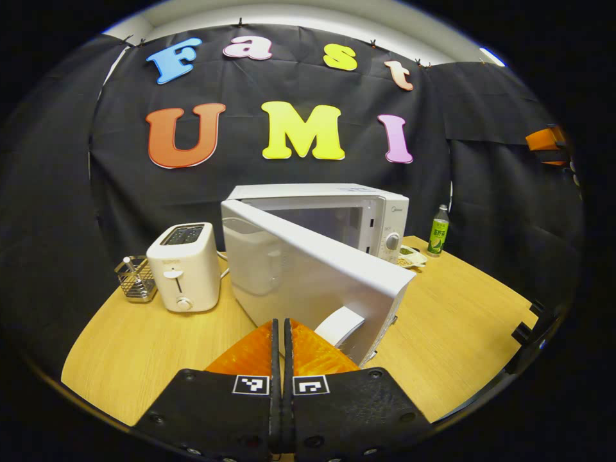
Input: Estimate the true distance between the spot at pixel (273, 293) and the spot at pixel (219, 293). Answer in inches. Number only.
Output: 11.2
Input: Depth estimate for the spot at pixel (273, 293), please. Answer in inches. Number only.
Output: 9.0
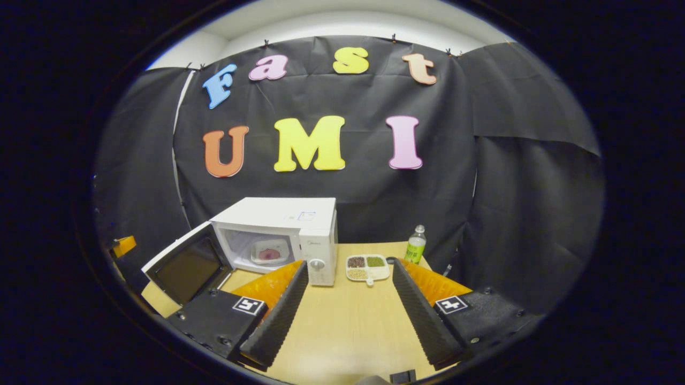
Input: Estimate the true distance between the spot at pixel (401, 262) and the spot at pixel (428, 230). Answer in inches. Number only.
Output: 33.0
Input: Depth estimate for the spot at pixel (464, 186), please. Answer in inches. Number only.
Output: 29.7
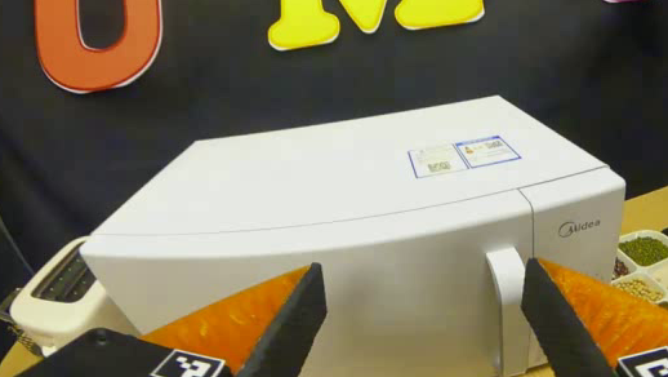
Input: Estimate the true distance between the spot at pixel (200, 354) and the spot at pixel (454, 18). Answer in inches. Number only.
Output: 25.5
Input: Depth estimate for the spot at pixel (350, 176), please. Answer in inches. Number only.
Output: 13.0
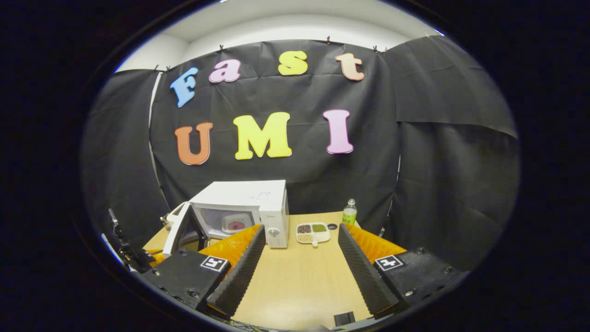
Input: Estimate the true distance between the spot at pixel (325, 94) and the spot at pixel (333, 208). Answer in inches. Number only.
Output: 32.1
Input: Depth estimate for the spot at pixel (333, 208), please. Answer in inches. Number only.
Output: 36.9
